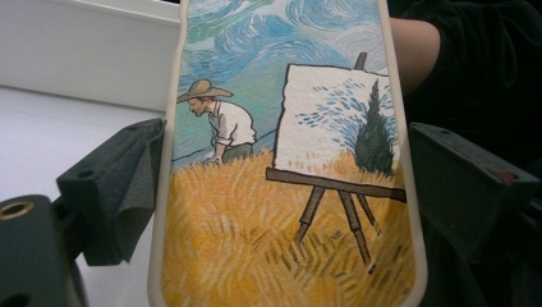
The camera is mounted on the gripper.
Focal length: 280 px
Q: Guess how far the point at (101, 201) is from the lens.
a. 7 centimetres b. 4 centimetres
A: a. 7 centimetres
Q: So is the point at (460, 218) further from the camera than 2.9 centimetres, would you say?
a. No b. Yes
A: b. Yes
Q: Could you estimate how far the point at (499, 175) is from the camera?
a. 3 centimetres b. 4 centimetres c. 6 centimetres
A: c. 6 centimetres
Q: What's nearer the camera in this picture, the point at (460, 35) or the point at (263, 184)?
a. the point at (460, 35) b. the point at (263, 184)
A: b. the point at (263, 184)
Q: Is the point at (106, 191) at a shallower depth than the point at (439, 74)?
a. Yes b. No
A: a. Yes
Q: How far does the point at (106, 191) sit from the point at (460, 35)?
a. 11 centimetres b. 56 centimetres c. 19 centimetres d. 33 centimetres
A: d. 33 centimetres
